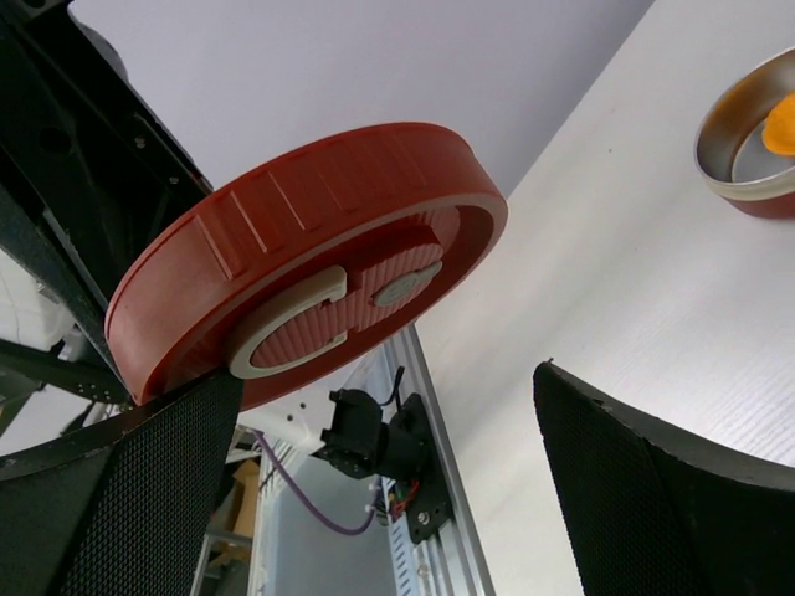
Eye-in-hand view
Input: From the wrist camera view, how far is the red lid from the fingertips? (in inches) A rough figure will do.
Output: approximately 2 inches
